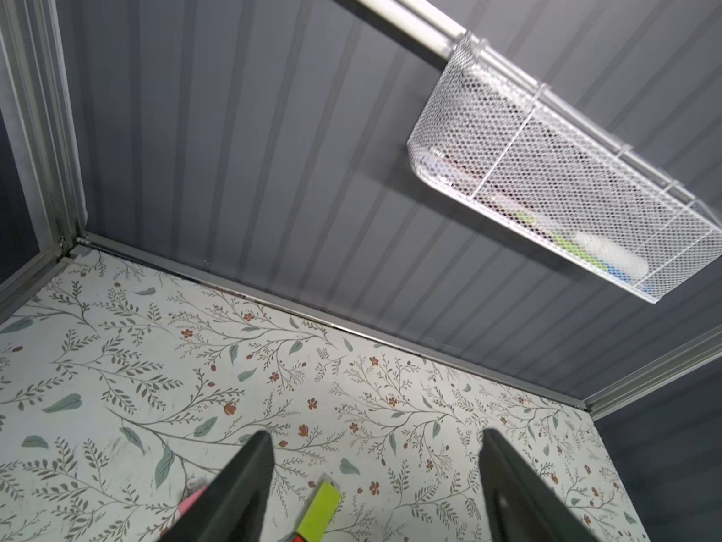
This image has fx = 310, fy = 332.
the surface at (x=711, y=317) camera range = 0.592 m
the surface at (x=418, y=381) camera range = 0.597 m
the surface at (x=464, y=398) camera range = 0.616 m
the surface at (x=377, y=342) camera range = 0.615 m
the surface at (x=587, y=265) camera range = 0.373 m
